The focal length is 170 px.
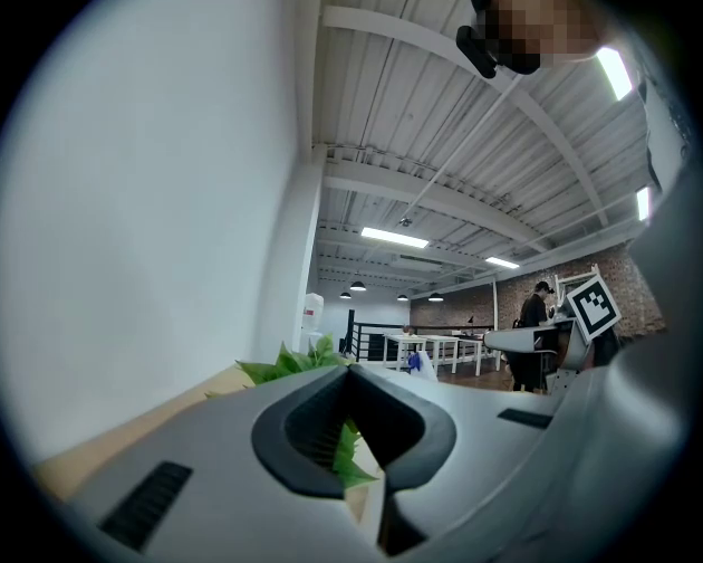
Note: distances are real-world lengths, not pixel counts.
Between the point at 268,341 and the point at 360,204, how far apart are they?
93.13 inches

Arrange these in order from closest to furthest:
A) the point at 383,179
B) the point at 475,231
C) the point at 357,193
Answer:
the point at 383,179, the point at 357,193, the point at 475,231

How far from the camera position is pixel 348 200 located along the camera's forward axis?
2498 millimetres

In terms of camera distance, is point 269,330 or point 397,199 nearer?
point 269,330

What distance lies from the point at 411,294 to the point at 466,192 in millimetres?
2886

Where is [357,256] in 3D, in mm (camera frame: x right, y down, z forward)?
(161, -659, 4362)

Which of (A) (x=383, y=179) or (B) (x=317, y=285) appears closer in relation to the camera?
(A) (x=383, y=179)

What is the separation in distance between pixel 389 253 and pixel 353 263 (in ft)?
3.44

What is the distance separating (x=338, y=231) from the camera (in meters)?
3.47

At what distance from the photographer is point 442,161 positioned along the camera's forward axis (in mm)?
1648

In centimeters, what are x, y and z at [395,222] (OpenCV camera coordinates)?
(82.6, -110.0, 300.4)

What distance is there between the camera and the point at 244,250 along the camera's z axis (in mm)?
779

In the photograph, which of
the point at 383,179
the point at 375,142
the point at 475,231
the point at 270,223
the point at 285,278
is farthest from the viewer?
the point at 475,231

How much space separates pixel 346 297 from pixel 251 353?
11.842 feet

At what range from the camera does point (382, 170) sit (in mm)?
1856

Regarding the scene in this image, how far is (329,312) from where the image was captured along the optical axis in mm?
4551

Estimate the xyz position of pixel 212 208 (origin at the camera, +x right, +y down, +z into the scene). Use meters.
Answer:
(-0.484, -0.255, 0.461)

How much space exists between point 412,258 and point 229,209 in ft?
12.87

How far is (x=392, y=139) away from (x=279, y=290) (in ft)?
6.26

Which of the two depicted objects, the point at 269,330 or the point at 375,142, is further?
the point at 375,142

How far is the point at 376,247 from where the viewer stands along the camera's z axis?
11.813 feet

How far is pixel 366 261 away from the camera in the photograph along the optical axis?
4.44 m

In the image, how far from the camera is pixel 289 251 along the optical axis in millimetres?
1267
